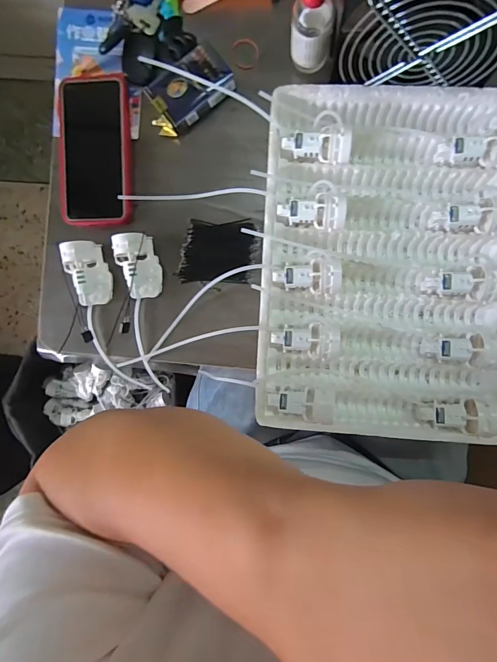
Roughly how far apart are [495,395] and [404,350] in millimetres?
94

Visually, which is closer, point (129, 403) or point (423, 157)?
point (423, 157)

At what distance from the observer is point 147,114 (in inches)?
15.85

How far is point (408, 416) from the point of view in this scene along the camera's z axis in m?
0.368

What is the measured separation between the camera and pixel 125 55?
395mm

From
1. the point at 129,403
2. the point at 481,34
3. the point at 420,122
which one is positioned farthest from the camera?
the point at 129,403

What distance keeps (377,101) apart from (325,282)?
0.632 ft

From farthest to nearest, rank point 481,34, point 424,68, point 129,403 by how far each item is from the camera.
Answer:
point 129,403, point 424,68, point 481,34

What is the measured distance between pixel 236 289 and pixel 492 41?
0.311 m

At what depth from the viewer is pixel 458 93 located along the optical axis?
13.04 inches

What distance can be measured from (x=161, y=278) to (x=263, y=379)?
158 mm

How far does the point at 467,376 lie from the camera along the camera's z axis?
370mm

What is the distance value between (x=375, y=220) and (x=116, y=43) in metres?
0.344

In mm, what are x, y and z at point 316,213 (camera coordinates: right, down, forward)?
(68, -116, 344)

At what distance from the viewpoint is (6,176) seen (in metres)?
1.253

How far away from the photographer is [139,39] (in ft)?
1.283

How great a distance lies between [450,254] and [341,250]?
0.117m

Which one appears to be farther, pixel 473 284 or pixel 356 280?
pixel 356 280

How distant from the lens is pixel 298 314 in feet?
1.269

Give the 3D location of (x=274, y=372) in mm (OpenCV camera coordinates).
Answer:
(29, 47, 390)

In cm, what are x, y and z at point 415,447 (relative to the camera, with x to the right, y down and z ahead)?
(21.7, 15.2, 44.9)

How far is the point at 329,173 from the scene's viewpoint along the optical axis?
362 mm
